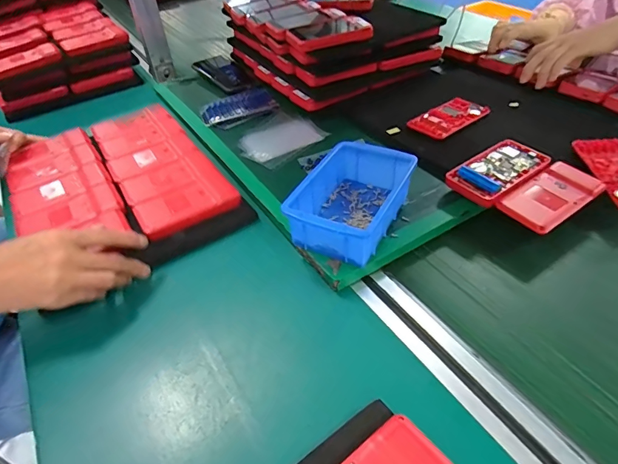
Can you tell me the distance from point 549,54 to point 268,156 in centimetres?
47.5

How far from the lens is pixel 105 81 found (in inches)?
32.79

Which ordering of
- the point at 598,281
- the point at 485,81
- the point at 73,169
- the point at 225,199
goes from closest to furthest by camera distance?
the point at 598,281
the point at 225,199
the point at 73,169
the point at 485,81

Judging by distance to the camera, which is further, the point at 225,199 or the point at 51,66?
the point at 51,66

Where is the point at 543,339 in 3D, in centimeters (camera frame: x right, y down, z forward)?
(21.4, 9.9, 38.9)

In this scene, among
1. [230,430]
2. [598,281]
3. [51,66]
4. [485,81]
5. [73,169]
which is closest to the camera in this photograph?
[230,430]

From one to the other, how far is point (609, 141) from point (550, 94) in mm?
168

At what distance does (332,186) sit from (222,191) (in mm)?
139

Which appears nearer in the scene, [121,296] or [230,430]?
[230,430]

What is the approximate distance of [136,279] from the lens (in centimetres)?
46.0

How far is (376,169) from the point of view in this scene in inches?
20.01

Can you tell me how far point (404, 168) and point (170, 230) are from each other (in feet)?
0.905

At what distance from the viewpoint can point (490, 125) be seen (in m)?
0.610

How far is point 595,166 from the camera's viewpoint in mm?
508

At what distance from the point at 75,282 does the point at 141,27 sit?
23.37 inches

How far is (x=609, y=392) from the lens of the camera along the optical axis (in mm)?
347

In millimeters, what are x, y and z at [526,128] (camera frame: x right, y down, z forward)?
(310, -148, 606)

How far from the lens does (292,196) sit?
440 millimetres

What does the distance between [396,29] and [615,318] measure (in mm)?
520

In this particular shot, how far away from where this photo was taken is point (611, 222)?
19.27 inches

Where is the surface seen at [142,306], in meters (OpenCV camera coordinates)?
(-0.171, 0.076, 0.436)

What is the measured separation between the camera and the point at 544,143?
0.569m
